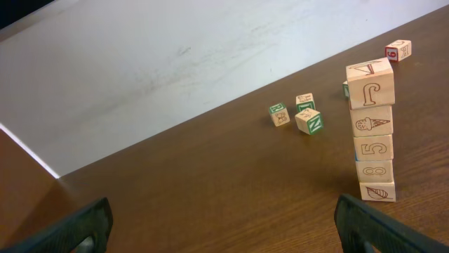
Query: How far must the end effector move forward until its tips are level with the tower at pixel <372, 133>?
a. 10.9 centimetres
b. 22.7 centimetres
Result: a
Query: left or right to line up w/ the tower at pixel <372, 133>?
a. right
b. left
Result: a
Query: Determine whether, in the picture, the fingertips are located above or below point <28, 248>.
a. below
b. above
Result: b
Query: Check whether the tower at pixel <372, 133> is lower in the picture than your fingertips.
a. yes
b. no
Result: b
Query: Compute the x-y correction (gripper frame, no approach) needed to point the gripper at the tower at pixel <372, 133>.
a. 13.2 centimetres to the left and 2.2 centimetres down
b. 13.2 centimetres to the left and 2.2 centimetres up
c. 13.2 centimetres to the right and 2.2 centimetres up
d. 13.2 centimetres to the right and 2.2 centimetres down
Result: d
